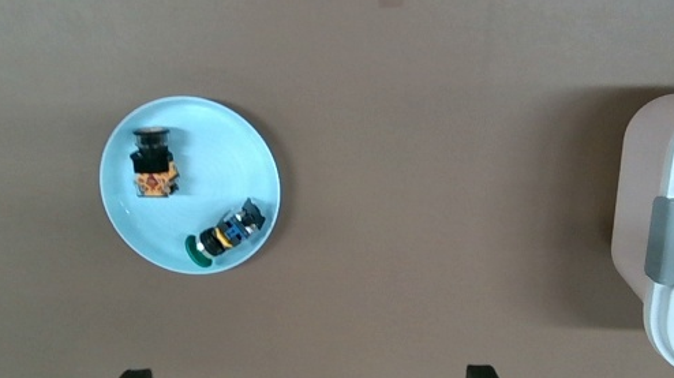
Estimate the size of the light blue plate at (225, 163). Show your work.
Actual size ≈ 18.4 cm
Edges: (100, 185), (280, 185)
Apparent size = 280 − 100 = 180 px
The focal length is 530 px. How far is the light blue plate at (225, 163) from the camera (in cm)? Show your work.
Distance = focal length × actual size ÷ apparent size = 530 × 18.4 ÷ 180 = 54.2 cm
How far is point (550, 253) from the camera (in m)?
0.548
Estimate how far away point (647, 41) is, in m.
0.494
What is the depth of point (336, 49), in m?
0.511
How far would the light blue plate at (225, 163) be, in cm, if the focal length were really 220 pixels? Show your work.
Distance = focal length × actual size ÷ apparent size = 220 × 18.4 ÷ 180 = 22.5 cm
